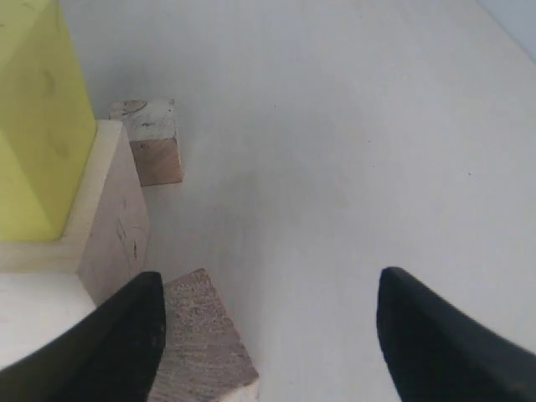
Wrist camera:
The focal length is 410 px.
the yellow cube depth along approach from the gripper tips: 3.4 cm
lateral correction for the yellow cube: left
